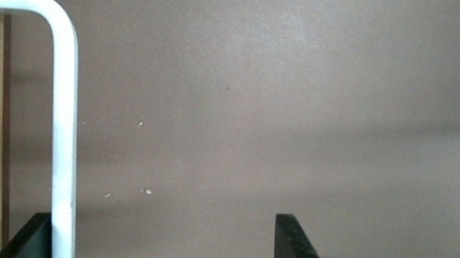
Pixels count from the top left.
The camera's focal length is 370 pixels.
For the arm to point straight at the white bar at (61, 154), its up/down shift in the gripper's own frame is two inches up.
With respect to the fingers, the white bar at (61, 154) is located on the left.
